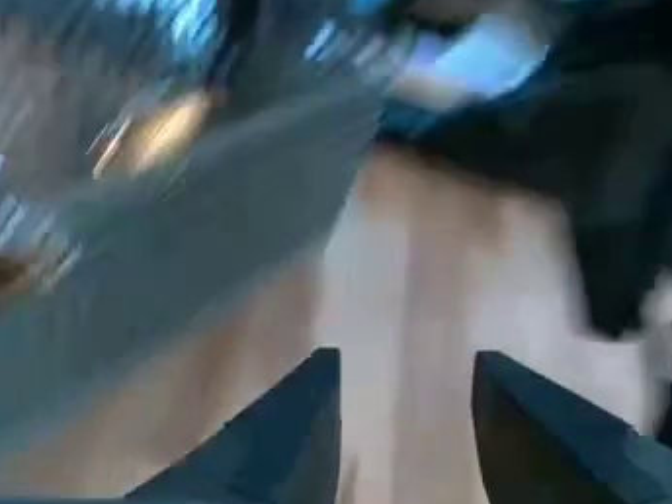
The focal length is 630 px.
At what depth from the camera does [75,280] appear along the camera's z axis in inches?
8.56

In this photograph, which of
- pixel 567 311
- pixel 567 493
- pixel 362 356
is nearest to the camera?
pixel 567 493

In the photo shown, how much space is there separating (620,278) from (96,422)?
226mm

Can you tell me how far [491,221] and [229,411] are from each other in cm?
27.1

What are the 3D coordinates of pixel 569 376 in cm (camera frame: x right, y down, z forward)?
(14.6, 7.7, 38.8)

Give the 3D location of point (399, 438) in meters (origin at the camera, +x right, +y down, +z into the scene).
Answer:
(0.033, 0.096, 0.322)

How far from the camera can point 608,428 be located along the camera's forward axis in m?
0.074

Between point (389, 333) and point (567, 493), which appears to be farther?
point (389, 333)

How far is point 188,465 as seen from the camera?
66mm

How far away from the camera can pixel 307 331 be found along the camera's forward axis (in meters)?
0.359

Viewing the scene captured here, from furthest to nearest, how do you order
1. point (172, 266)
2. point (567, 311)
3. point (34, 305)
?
point (567, 311), point (172, 266), point (34, 305)

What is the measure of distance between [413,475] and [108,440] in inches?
5.70

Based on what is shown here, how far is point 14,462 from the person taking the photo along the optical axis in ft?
0.852

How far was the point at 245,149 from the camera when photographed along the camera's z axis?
25.5cm

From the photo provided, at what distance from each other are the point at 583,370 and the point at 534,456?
0.349 meters

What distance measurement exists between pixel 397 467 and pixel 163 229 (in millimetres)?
163

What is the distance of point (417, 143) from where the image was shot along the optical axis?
50.2cm

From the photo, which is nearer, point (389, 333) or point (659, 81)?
point (659, 81)

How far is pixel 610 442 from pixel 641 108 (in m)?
0.136

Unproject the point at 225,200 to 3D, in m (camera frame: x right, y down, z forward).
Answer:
(-0.047, -0.022, 0.271)

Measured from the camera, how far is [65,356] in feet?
0.794

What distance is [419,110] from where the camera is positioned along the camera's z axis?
1.628 ft

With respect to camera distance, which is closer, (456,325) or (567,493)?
(567,493)
